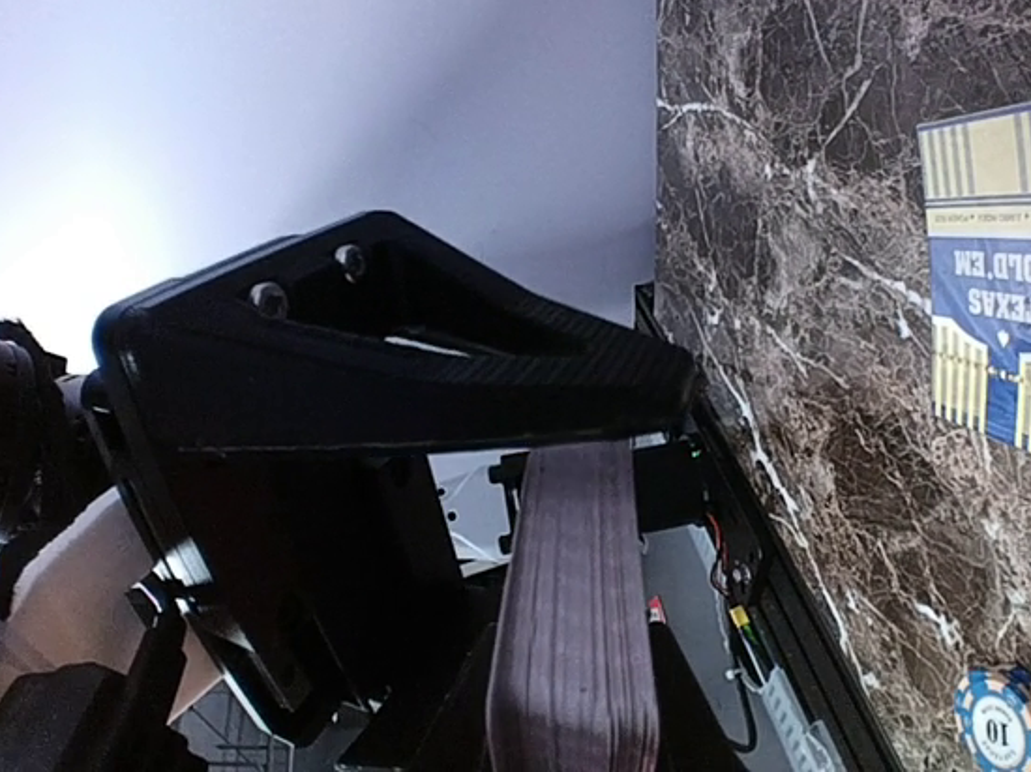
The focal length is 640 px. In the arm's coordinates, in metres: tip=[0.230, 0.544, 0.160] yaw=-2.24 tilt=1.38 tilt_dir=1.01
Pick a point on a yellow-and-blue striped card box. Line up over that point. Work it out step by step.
Yellow-and-blue striped card box: pixel (1030, 182)
Where the gripper would land: (575, 648)
Offset right in the image ≈ -0.052 m (measured parallel to the ground, though from here the point appears right of the landing spot)
Offset up in the image ≈ 0.054 m
Image right, in the arm's axes = (cos(yaw), sin(yaw)) = (cos(-2.24), sin(-2.24)) = (-0.620, -0.784)
Image up, in the arm's axes = (-sin(yaw), cos(yaw)) = (0.784, -0.620)
Move = offset right * image right + offset up * image up = -0.052 * (-0.620, -0.784) + 0.054 * (0.784, -0.620) = (0.075, 0.007) m
New position = tip + move = (0.230, 0.544) + (0.075, 0.007) = (0.305, 0.551) m
Distance to move = sqrt(0.075^2 + 0.007^2) = 0.075 m
Already lined up (within 0.02 m)? 0.075 >= 0.02, so no
